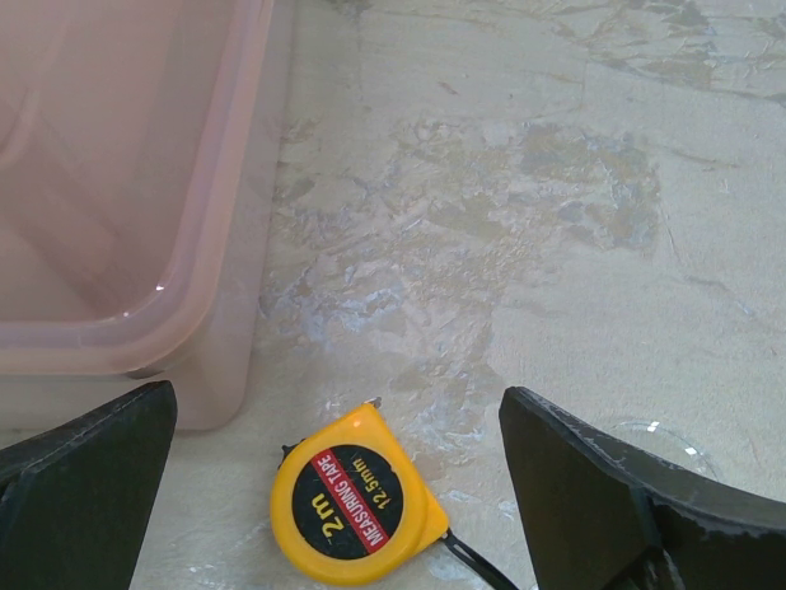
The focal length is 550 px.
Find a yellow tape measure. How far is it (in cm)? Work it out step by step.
Pixel: (358, 515)
Opposite edges: (280, 547), (413, 464)
Span in pixels = √((413 − 280)² + (547 − 464)²) = 157 px
True span ≈ 5.5 cm
Distance = focal length × true span ÷ span in pixels = 550 × 5.5 ÷ 157 = 19.3 cm
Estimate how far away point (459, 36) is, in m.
0.348
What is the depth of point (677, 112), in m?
0.312
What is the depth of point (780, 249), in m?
0.267
